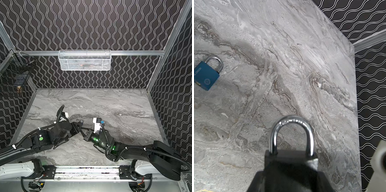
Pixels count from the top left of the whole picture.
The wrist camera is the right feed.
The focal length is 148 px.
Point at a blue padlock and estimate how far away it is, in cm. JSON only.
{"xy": [205, 75], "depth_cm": 25.7}
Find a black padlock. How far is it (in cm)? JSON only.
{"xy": [290, 154], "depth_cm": 8.8}
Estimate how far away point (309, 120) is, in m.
0.45
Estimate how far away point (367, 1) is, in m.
0.60
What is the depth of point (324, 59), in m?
0.56
